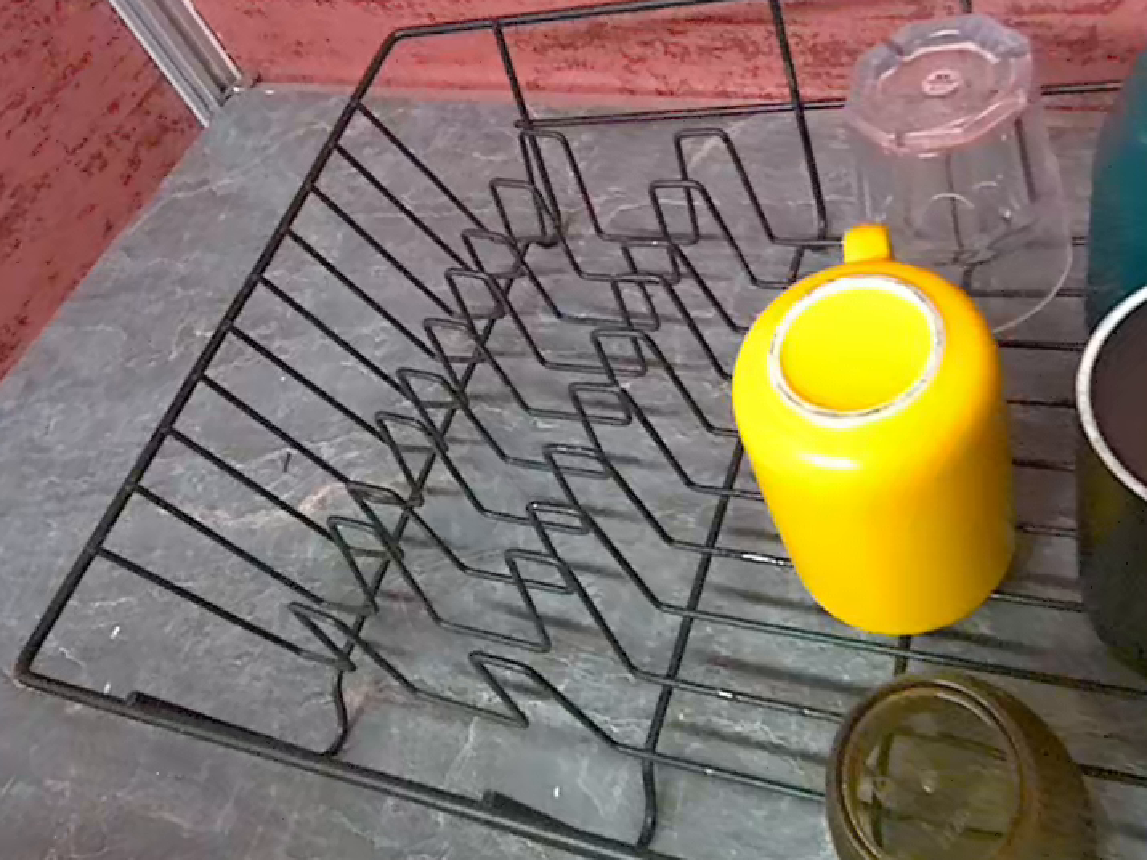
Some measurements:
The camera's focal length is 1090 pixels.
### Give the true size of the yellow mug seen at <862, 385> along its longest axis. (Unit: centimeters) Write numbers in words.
twelve centimetres

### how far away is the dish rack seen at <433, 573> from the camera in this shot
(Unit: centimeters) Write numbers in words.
forty-nine centimetres

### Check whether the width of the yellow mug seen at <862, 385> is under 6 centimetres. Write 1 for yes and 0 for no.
0

